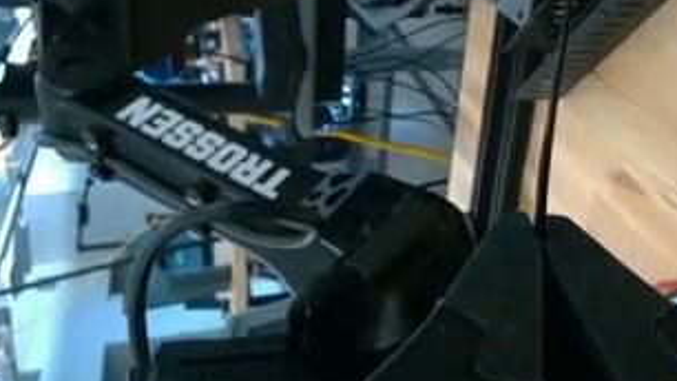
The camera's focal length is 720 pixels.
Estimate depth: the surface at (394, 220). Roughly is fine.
35 cm
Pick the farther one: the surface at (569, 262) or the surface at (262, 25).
the surface at (262, 25)
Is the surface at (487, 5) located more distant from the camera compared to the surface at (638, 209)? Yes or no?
yes
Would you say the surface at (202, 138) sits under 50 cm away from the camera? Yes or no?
yes
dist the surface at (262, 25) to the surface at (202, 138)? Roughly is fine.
63 cm
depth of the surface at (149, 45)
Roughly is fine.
47 cm
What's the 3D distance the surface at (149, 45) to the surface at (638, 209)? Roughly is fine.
36 cm
